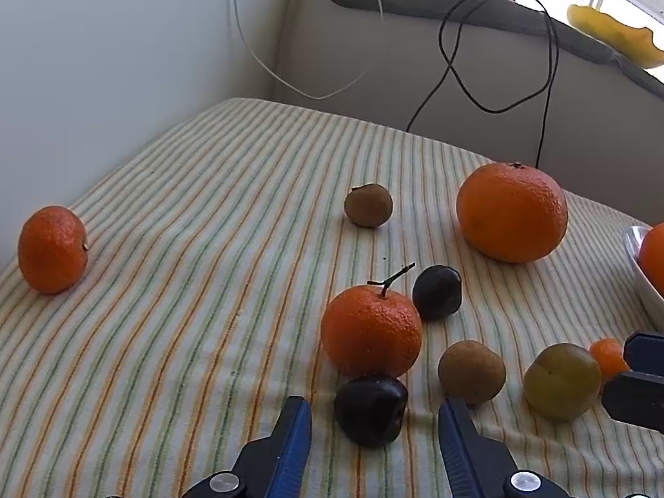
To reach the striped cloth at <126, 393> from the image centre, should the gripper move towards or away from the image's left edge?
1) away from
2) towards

2

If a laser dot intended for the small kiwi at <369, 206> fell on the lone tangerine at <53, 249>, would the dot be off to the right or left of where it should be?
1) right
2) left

2

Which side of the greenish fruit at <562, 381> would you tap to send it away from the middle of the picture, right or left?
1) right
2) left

2

